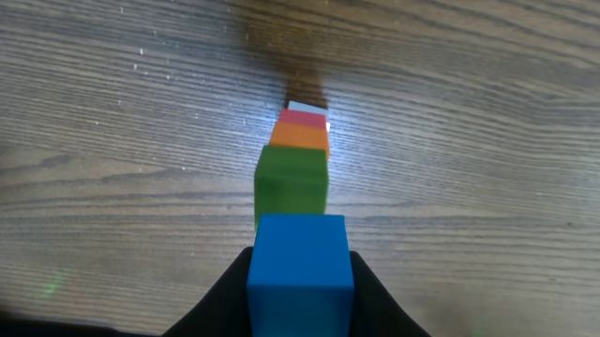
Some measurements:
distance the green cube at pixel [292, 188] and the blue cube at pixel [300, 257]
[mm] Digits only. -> 36
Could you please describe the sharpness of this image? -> Slightly blurry
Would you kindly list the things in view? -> Colored blocks, black gripper, wood-grain surface
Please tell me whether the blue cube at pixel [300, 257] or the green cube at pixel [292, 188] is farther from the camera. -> green cube
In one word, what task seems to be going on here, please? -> Stacking
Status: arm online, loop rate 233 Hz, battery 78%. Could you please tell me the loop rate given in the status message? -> The loop rate is 233 Hz.
